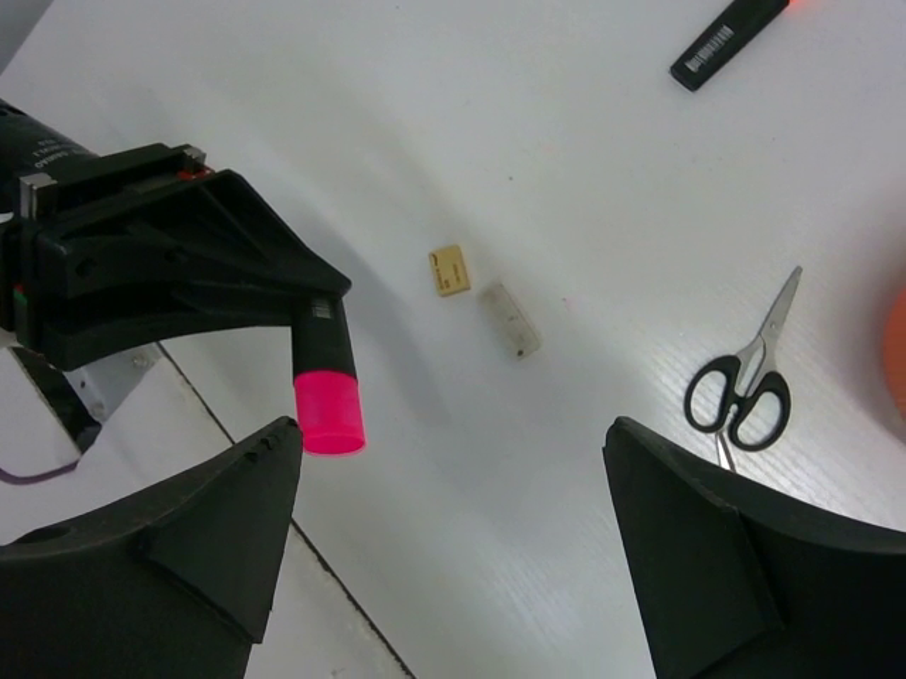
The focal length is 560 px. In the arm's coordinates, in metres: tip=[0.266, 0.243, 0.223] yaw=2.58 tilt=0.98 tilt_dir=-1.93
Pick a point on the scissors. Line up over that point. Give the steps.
Scissors: at (734, 367)
Where the gripper would land: (560, 413)
Gap right in the picture ≈ 0.108 m
Gap up in the picture ≈ 0.027 m
Picture right, in the arm's axes = (cos(yaw), sin(yaw)) = (cos(2.58), sin(2.58)) = (-0.846, 0.533)
Picture up, in the arm's axes = (-sin(yaw), cos(yaw)) = (-0.533, -0.846)
Move = gap right * picture right + gap up * picture up = 0.108 * (-0.846, 0.533) + 0.027 * (-0.533, -0.846) = (-0.106, 0.035) m
Target = tip + move = (0.266, 0.243) + (-0.106, 0.035) = (0.160, 0.278) m
Distance to move = sqrt((-0.106)^2 + 0.035^2) = 0.112 m
Lined up before the move (within 0.02 m)? 0.112 >= 0.02, so no
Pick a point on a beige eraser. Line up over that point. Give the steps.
Beige eraser: at (448, 265)
Where the gripper would land: (560, 413)
Gap right in the picture ≈ -0.073 m
Gap up in the picture ≈ 0.104 m
Picture right, in the arm's axes = (cos(yaw), sin(yaw)) = (cos(2.58), sin(2.58)) = (-0.846, 0.533)
Picture up, in the arm's axes = (-sin(yaw), cos(yaw)) = (-0.533, -0.846)
Move = gap right * picture right + gap up * picture up = -0.073 * (-0.846, 0.533) + 0.104 * (-0.533, -0.846) = (0.006, -0.127) m
Target = tip + move = (0.266, 0.243) + (0.006, -0.127) = (0.272, 0.116) m
Distance to move = sqrt(0.006^2 + (-0.127)^2) = 0.127 m
Lined up before the move (within 0.02 m)? 0.127 >= 0.02, so no
